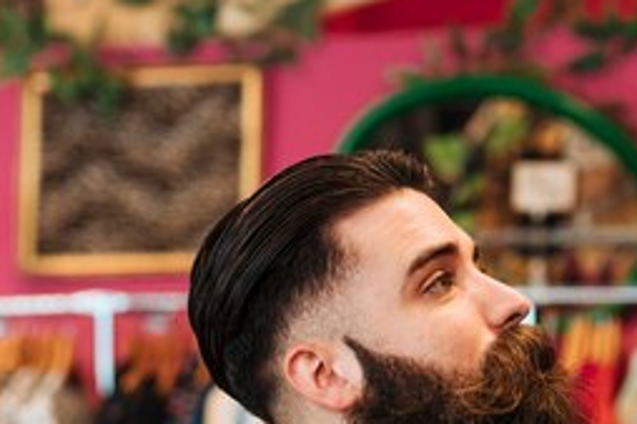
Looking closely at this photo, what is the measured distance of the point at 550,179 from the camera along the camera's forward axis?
4.24 meters

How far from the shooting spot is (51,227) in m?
4.73

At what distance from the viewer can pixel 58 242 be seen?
473 cm

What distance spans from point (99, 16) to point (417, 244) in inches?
124

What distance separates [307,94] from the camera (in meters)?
4.59

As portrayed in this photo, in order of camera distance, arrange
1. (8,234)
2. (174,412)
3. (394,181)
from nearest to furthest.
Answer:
(394,181) → (174,412) → (8,234)

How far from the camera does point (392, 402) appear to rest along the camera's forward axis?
1.67 m

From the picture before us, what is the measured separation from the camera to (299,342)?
170cm

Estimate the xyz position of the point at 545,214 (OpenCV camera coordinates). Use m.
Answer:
(0.57, 0.01, 4.25)

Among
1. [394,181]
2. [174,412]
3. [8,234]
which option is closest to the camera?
[394,181]

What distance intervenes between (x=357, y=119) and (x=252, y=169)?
1.11ft

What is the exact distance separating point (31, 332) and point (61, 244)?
0.26m

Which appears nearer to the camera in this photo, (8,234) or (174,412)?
(174,412)

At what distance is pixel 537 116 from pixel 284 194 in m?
2.66

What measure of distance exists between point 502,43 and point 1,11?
139 centimetres

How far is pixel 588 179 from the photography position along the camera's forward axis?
427cm

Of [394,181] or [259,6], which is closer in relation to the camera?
[394,181]

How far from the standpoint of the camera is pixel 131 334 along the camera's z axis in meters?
4.55

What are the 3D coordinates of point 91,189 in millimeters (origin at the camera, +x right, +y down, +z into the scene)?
(-622, -60, 4701)

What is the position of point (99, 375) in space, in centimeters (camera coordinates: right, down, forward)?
(-59, 44, 460)

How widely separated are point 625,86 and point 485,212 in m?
0.49

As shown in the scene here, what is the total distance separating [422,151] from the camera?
4.34 meters

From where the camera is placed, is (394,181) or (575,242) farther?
(575,242)
